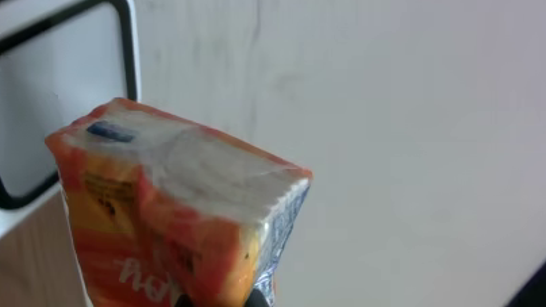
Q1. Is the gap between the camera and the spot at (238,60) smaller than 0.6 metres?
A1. Yes

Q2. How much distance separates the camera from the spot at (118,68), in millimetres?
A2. It's 193 millimetres away.

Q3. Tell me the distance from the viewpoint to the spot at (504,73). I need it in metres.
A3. The depth is 0.237 metres.

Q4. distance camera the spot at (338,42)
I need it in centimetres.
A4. 23.6 centimetres, roughly.

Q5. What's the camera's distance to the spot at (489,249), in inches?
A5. I'd estimate 12.3 inches.

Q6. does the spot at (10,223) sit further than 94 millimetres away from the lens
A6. Yes

